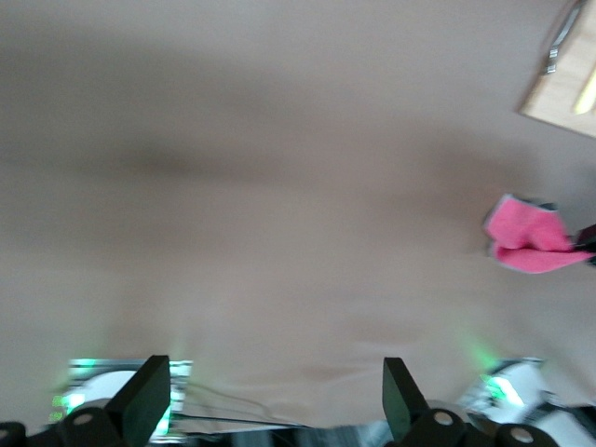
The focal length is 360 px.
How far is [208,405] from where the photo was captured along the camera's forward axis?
0.784 meters

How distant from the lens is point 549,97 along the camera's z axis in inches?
21.72

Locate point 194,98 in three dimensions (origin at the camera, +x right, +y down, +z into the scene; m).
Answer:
(-0.130, -0.158, 0.439)

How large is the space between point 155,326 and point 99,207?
24.3 centimetres

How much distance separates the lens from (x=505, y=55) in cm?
50.7

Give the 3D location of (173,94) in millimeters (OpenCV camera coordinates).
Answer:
(-153, -159, 430)

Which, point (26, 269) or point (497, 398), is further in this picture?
point (497, 398)

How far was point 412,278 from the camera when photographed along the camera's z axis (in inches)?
28.33

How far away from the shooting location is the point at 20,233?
476 mm

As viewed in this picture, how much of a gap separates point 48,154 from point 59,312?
266mm

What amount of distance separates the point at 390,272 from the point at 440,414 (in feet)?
1.983

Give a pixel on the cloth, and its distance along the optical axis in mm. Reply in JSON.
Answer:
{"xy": [531, 236], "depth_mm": 665}

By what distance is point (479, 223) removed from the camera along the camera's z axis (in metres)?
0.681

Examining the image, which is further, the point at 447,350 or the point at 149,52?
the point at 447,350

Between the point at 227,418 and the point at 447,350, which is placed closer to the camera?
the point at 227,418

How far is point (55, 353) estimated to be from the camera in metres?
0.601

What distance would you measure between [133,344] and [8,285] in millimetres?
211

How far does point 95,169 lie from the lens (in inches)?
17.93
